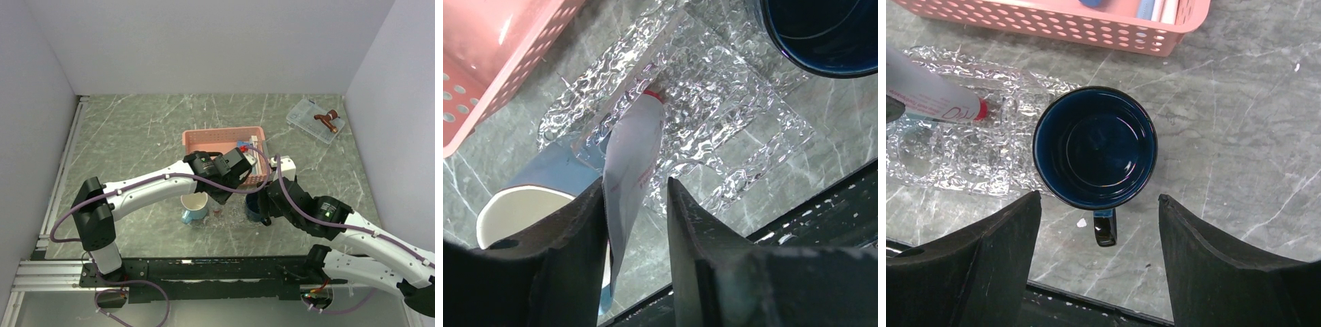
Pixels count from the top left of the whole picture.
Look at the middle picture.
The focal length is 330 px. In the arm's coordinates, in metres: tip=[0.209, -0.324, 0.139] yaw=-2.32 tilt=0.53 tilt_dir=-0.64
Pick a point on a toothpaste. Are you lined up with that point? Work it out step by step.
Toothpaste: pixel (635, 140)
Where the gripper would land: (639, 184)
Offset right in the picture ≈ -0.004 m
Offset up in the picture ≈ 0.017 m
Picture right, in the arm's axes = (cos(yaw), sin(yaw)) = (cos(-2.32), sin(-2.32)) = (-0.681, -0.732)
Picture up, in the arm's axes = (-sin(yaw), cos(yaw)) = (0.732, -0.681)
Move = offset right × picture right + offset up × picture up = -0.004 × (-0.681, -0.732) + 0.017 × (0.732, -0.681) = (0.015, -0.009) m
Target = tip + move = (0.209, -0.324) + (0.015, -0.009) = (0.224, -0.333) m
Distance to move = √(0.015² + (-0.009)²) = 0.017 m
Lined up (within 0.02 m)? 0.017 < 0.02, so yes
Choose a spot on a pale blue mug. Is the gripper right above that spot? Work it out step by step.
Pale blue mug: pixel (537, 178)
Where the gripper would land: (639, 184)
Offset right in the picture ≈ -0.058 m
Offset up in the picture ≈ -0.010 m
Picture right, in the arm's axes = (cos(yaw), sin(yaw)) = (cos(-2.32), sin(-2.32)) = (-0.681, -0.732)
Picture up, in the arm's axes = (-sin(yaw), cos(yaw)) = (0.732, -0.681)
Move = offset right × picture right + offset up × picture up = -0.058 × (-0.681, -0.732) + (-0.010) × (0.732, -0.681) = (0.032, 0.049) m
Target = tip + move = (0.209, -0.324) + (0.032, 0.049) = (0.241, -0.275) m
Distance to move = √(0.032² + 0.049²) = 0.059 m
Lined up (within 0.02 m)? 0.059 ≥ 0.02, so no
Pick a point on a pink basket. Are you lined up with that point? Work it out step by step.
Pink basket: pixel (445, 35)
Where the gripper would land: (639, 184)
Offset right in the picture ≈ -0.166 m
Offset up in the picture ≈ 0.057 m
Picture right, in the arm's axes = (cos(yaw), sin(yaw)) = (cos(-2.32), sin(-2.32)) = (-0.681, -0.732)
Picture up, in the arm's axes = (-sin(yaw), cos(yaw)) = (0.732, -0.681)
Move = offset right × picture right + offset up × picture up = -0.166 × (-0.681, -0.732) + 0.057 × (0.732, -0.681) = (0.155, 0.083) m
Target = tip + move = (0.209, -0.324) + (0.155, 0.083) = (0.364, -0.241) m
Distance to move = √(0.155² + 0.083²) = 0.176 m
Lined up (within 0.02 m)? 0.176 ≥ 0.02, so no
